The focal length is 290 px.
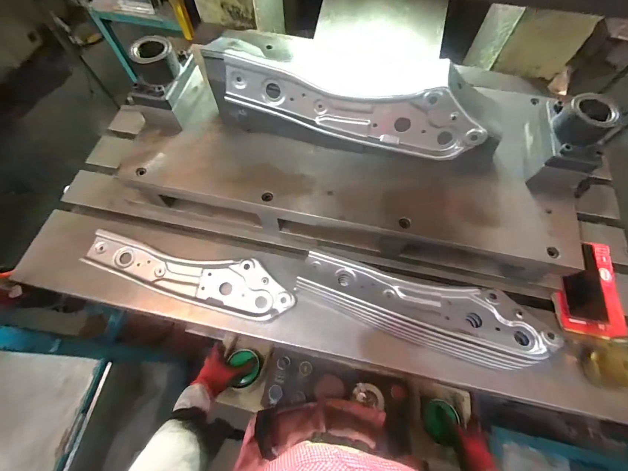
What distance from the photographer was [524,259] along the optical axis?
50.6 centimetres

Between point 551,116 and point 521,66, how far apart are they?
0.387 meters

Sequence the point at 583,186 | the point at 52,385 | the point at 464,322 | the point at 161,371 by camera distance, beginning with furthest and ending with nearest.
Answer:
the point at 161,371
the point at 52,385
the point at 583,186
the point at 464,322

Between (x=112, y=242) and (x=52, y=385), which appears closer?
(x=112, y=242)

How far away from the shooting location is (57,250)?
648 mm

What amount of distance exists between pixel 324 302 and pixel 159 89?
491 millimetres

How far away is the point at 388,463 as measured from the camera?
11.30 inches

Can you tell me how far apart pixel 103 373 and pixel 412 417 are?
76.9 cm

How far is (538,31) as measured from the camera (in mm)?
709

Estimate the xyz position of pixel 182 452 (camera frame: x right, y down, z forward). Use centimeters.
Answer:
(-18.8, 31.0, 41.9)

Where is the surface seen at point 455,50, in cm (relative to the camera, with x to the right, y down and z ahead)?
(50.3, -66.0, 105.1)

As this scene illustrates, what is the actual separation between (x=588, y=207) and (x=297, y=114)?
0.690m

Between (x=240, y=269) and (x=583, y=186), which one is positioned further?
(x=583, y=186)

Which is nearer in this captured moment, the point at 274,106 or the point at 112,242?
the point at 274,106

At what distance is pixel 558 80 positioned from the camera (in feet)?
4.896

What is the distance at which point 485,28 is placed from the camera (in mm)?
908

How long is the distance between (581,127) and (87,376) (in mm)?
1196

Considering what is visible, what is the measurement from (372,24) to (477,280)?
964mm

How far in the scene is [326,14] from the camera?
3.450 feet

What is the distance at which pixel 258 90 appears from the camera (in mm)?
500

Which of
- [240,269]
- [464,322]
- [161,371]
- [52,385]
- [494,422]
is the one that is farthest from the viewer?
[161,371]

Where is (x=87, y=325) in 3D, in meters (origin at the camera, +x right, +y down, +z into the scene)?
(-0.566, 0.225, 0.736)

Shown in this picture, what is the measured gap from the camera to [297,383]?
2.094 feet
